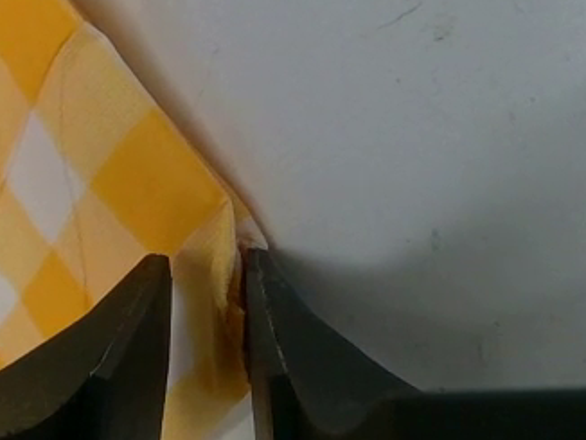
Could you figure out which of pixel (243,394) and pixel (33,419) is farther away?
A. pixel (243,394)
B. pixel (33,419)

A.

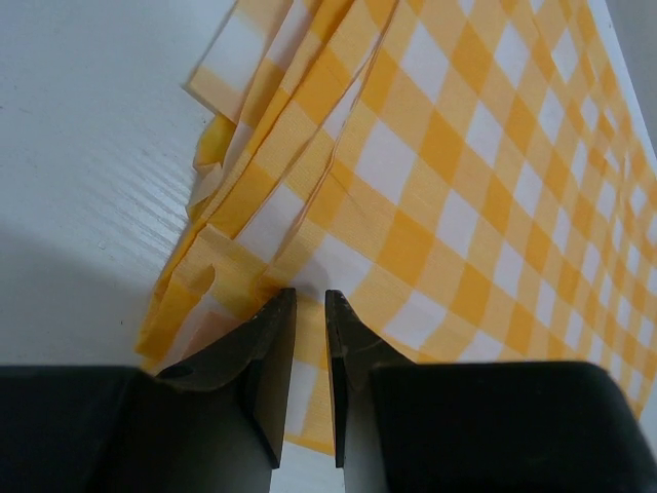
Could you figure out which of pixel (115,177) and pixel (327,453) is farther away?
A. pixel (327,453)
B. pixel (115,177)

A.

